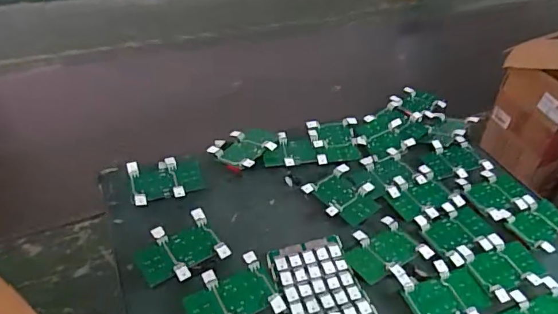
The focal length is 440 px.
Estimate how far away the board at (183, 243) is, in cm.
67.6
